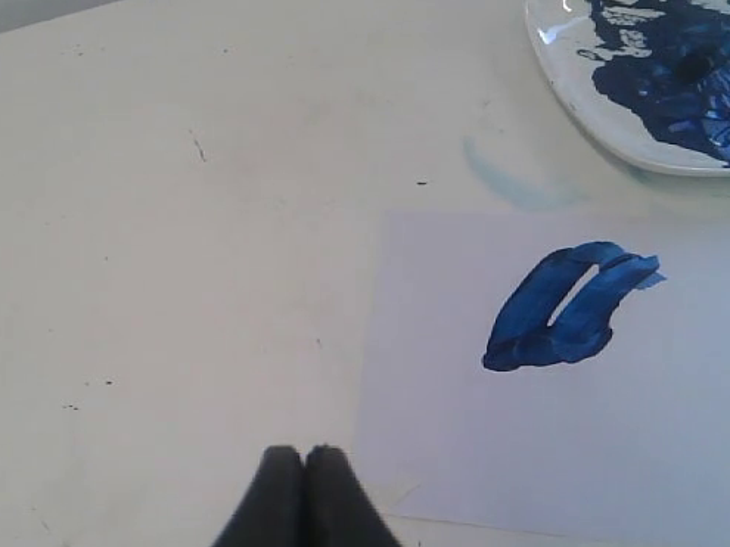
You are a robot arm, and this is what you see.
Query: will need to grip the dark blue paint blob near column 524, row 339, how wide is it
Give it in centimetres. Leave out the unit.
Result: 5.8
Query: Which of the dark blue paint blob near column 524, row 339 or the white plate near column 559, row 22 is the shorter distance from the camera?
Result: dark blue paint blob
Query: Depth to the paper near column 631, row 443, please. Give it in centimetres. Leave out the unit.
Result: 35.0
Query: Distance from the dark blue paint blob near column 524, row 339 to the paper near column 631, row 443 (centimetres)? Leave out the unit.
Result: 7.5
